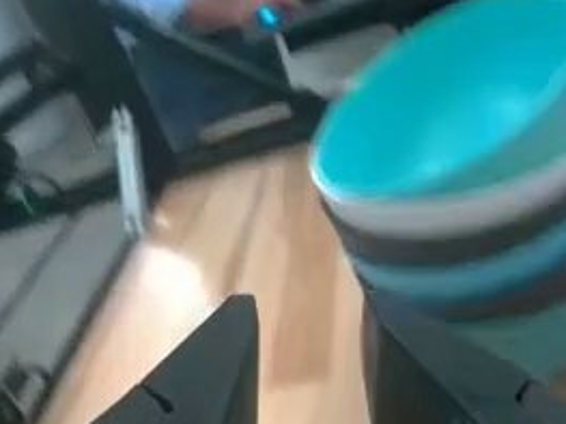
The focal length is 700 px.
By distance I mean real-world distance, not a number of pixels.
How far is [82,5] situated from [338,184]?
504mm

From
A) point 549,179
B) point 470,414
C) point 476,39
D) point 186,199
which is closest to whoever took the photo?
point 470,414

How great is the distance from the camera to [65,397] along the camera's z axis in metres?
0.545

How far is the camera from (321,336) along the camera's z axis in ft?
1.628

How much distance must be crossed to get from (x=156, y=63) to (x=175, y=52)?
1.56 inches

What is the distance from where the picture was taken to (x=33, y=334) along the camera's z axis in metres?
2.180

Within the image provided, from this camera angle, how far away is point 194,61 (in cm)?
79.4

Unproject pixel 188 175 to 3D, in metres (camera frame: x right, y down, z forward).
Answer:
(-0.118, -0.045, 0.864)

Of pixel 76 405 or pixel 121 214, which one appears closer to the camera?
pixel 76 405

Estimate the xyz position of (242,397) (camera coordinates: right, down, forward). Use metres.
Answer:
(-0.004, 0.020, 0.075)

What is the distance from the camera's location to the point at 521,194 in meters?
0.304

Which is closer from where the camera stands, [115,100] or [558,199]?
[558,199]

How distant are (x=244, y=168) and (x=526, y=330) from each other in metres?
0.515

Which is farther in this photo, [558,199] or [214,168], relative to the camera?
[214,168]

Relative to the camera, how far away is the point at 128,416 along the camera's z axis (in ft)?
0.218

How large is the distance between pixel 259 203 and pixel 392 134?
325 millimetres

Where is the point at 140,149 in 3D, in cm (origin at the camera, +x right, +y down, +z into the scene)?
(-17.0, -7.4, 82.7)

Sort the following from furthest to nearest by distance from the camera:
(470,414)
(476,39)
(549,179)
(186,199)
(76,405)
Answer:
(186,199), (76,405), (476,39), (549,179), (470,414)

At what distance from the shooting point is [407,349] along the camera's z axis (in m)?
0.086

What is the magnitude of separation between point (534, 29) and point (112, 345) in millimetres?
409

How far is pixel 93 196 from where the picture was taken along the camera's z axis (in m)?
0.891

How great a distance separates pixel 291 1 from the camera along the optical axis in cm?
120.6

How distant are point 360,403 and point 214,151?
19.24 inches
